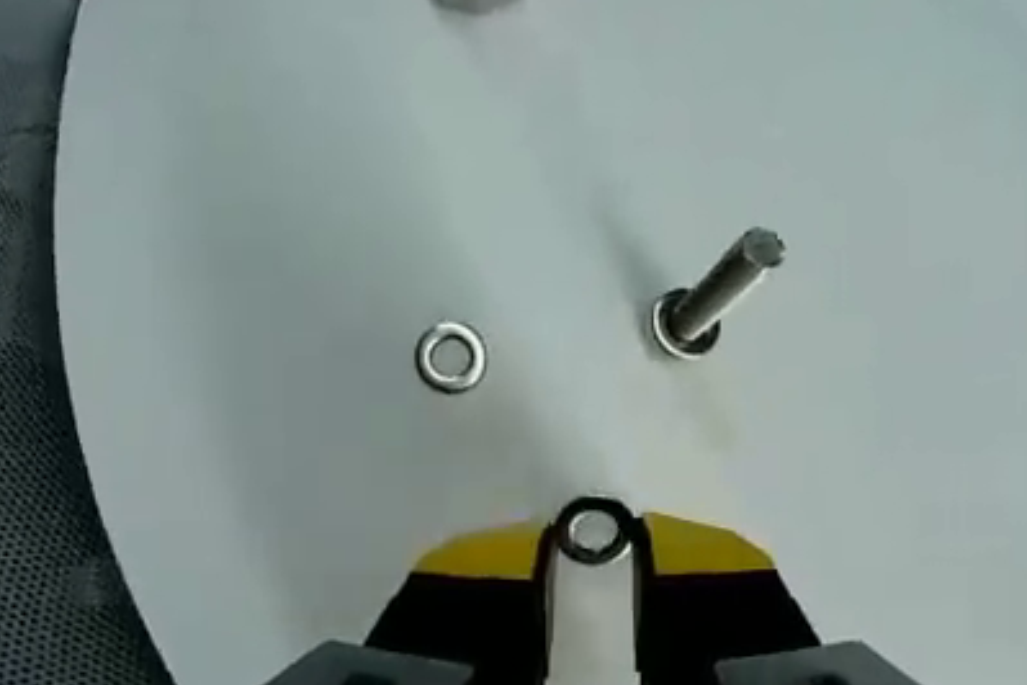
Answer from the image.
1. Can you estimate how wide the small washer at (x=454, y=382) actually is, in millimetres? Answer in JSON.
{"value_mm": 19}
